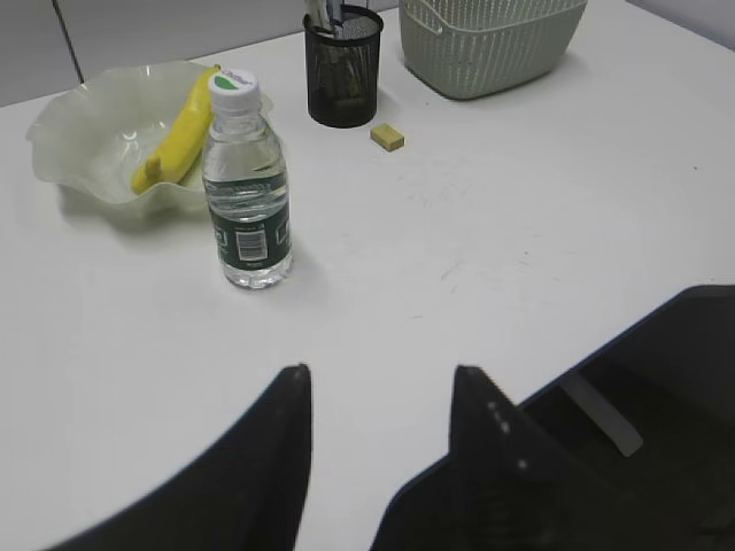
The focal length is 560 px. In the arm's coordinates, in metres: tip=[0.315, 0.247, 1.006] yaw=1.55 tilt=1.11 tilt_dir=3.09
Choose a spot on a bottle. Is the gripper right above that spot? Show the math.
Bottle: pixel (244, 185)
Spot straight below the gripper: below the picture
Gap right in the picture ≈ -0.077 m
Gap up in the picture ≈ 0.230 m
Picture right, in the arm's axes = (cos(yaw), sin(yaw)) = (cos(1.55), sin(1.55)) = (0.021, 1.000)
Picture up, in the arm's axes = (-sin(yaw), cos(yaw)) = (-1.000, 0.021)
Move = gap right * picture right + gap up * picture up = -0.077 * (0.021, 1.000) + 0.230 * (-1.000, 0.021) = (-0.232, -0.072) m
New position = tip + move = (0.315, 0.247) + (-0.232, -0.072) = (0.083, 0.175) m
Distance to move = sqrt((-0.232)^2 + (-0.072)^2) = 0.243 m
Lined up (within 0.02 m)? 0.243 >= 0.02, so no
